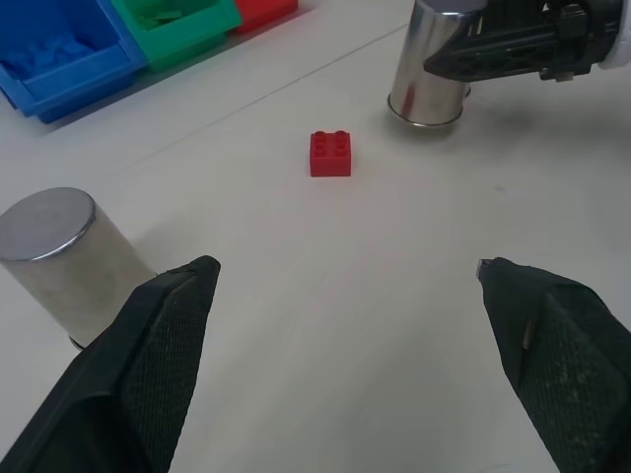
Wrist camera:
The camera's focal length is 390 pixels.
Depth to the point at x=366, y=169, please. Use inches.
11.9in
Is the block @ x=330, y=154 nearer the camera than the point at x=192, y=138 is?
yes
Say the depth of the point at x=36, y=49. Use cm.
44.8cm
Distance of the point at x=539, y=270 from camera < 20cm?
yes
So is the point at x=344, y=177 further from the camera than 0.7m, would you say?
no
